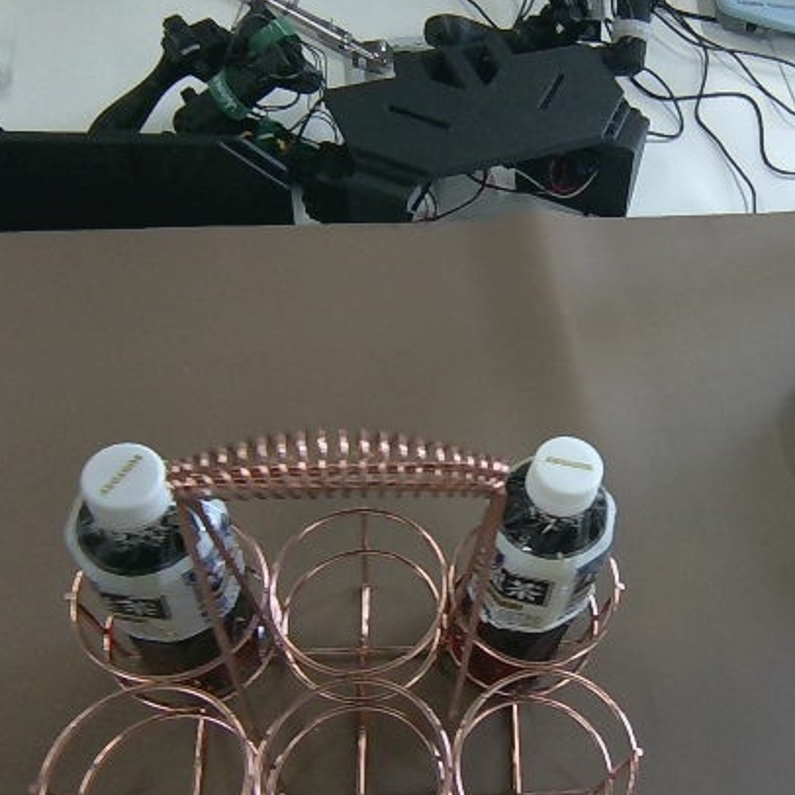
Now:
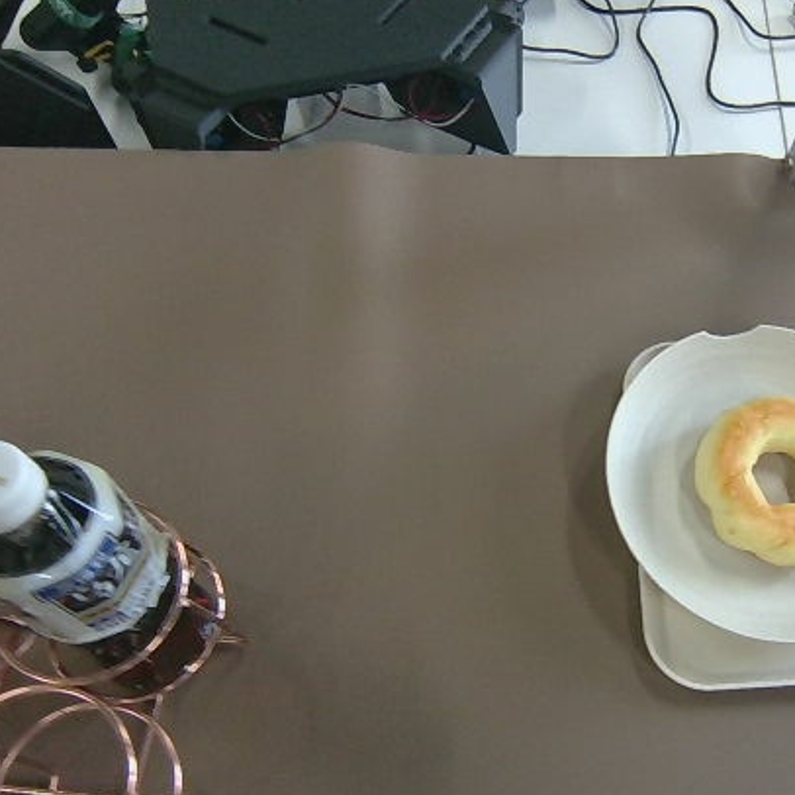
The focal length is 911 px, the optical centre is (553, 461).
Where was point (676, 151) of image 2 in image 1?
[759, 210]
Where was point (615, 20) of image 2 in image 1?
[677, 105]
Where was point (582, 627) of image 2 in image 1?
out of view
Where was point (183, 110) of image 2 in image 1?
[386, 187]
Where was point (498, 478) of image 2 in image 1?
[740, 482]
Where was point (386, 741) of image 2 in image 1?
[716, 712]
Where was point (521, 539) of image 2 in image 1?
[774, 530]
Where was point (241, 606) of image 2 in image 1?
hidden
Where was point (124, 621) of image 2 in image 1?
[580, 604]
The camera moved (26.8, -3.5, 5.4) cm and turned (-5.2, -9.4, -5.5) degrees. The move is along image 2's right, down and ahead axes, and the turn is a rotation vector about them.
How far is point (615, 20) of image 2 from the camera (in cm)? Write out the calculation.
Same point in image 1: (677, 105)
Lens distortion: small
With the camera's turn undone = (677, 105) rotated by (5.2, 9.4, 5.5) degrees = (884, 11)
Shift in x = 884 - 615 = 269 px
Pixels from centre = 884 - 553 = 331 px
Depth = (focal length · move right - pixels from centre · move ahead) / shift = (911 · 26.8 - 331 · 5.4) / 269 = (24414.8 - 1787.4) / 269 = 22627.4 / 269 = 84.1 cm
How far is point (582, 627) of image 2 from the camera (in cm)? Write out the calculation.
Same point in image 1: out of view, so can't triangulate
Depth ≈ 52.3 cm
